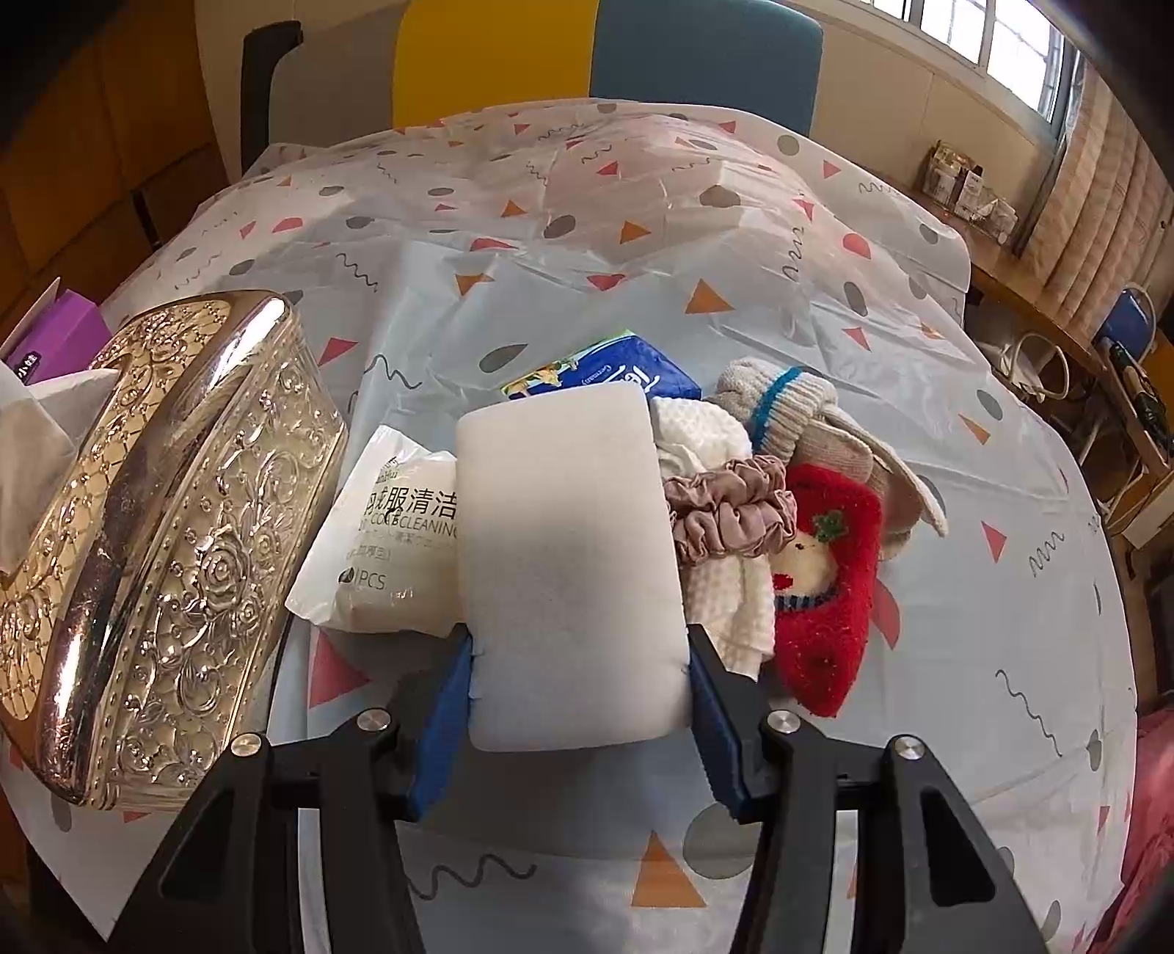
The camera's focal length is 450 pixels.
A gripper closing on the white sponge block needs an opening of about 55 millimeters.
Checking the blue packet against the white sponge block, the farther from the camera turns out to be the blue packet.
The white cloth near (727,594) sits 146 millimeters from the camera.
